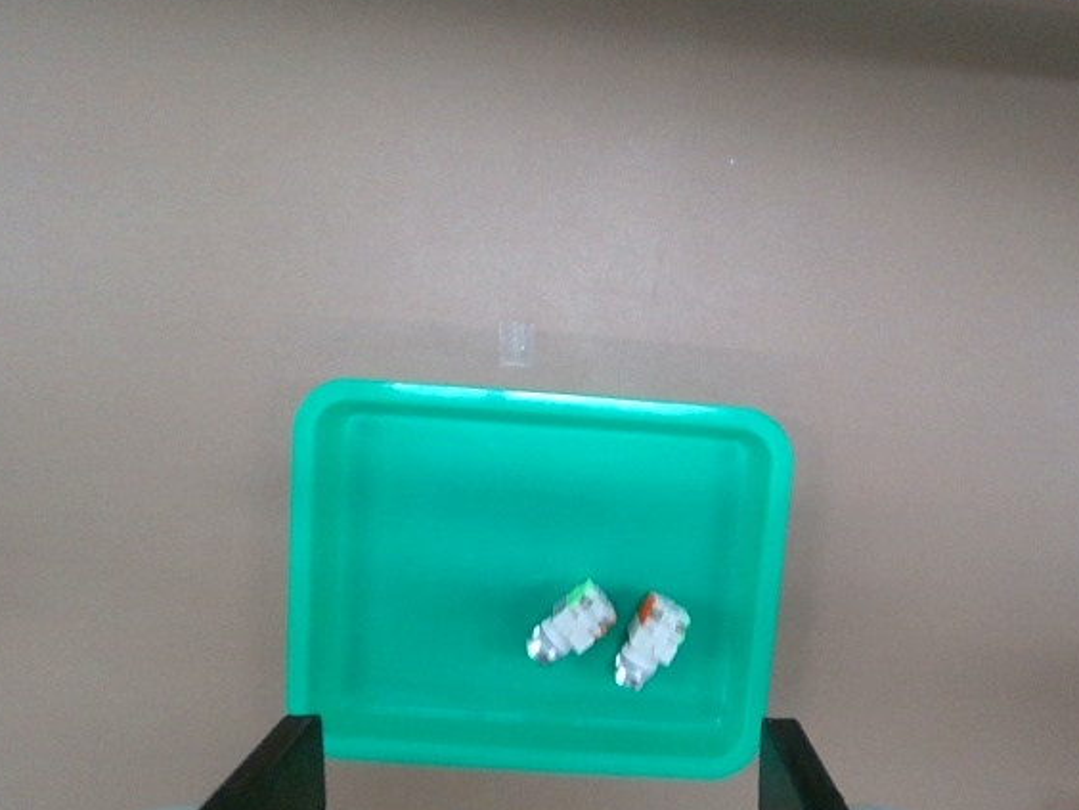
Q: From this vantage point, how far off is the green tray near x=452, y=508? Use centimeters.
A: 53.1 centimeters, roughly.
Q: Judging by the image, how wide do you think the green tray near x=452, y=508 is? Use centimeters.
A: I'd say 33.8 centimeters.
